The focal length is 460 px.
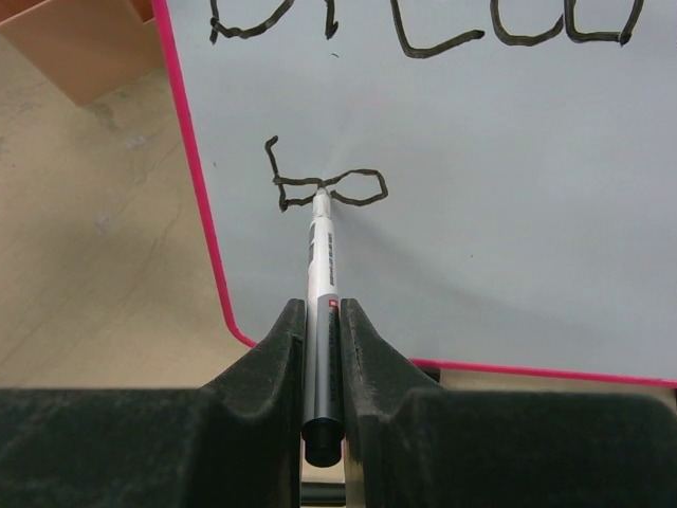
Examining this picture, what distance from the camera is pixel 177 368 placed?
309 mm

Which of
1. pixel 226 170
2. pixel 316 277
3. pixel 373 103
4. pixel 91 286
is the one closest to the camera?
pixel 316 277

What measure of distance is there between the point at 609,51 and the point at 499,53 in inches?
1.47

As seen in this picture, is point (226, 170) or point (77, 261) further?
point (77, 261)

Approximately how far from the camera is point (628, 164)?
18.6 centimetres

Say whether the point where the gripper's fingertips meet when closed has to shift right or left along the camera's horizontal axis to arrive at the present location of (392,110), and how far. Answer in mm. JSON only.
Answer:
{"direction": "right", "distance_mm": 26}

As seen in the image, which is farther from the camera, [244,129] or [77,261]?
[77,261]

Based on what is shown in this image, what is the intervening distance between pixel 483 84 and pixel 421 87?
0.023 m

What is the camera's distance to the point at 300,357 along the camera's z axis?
0.323 ft

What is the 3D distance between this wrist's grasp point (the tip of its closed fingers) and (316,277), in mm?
12

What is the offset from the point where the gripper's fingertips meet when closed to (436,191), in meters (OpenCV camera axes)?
(0.048, -0.045, 0.054)

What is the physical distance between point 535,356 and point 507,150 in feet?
0.419

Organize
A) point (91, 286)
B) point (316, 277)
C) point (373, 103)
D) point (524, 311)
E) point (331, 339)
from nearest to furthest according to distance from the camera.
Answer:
point (331, 339) → point (316, 277) → point (373, 103) → point (524, 311) → point (91, 286)

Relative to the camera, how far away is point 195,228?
0.337 meters

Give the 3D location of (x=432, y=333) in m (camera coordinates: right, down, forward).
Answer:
(0.052, 0.045, 0.256)

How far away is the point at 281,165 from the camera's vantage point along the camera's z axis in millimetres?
206

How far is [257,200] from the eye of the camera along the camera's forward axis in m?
0.218

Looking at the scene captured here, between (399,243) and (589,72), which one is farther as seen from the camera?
(399,243)

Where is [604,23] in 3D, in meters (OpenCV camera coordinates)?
(0.091, -0.079, 0.159)

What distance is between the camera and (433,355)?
26.6 centimetres

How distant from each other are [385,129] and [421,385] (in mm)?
132

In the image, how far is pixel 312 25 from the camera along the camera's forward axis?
171 mm

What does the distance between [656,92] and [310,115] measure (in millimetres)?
130

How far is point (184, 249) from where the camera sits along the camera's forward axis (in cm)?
33.3

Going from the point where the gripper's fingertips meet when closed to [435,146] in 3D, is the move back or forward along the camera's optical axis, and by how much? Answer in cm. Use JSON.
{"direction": "forward", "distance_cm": 4.2}

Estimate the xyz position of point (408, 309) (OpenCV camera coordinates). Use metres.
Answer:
(0.037, 0.030, 0.247)

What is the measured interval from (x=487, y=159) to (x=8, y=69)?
41.8cm
